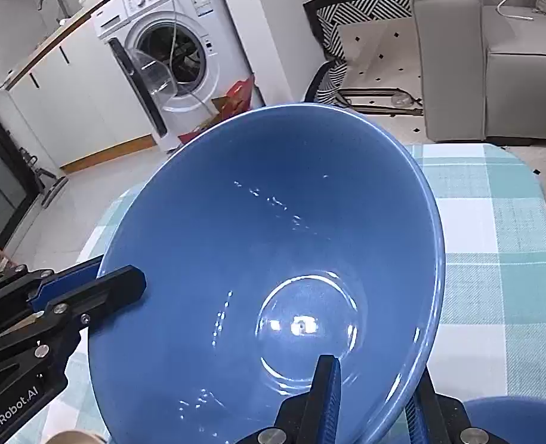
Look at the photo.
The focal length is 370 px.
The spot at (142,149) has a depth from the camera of 196 cm.
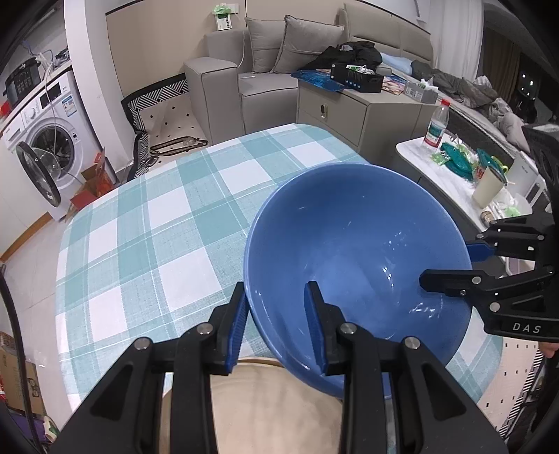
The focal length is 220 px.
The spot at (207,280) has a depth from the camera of 26 cm.
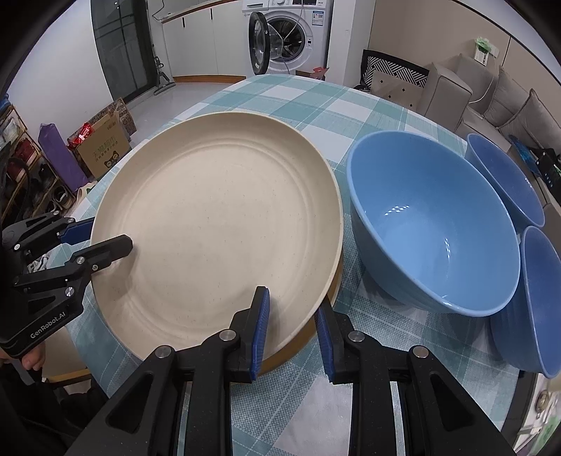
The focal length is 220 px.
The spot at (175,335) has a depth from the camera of 12 cm.
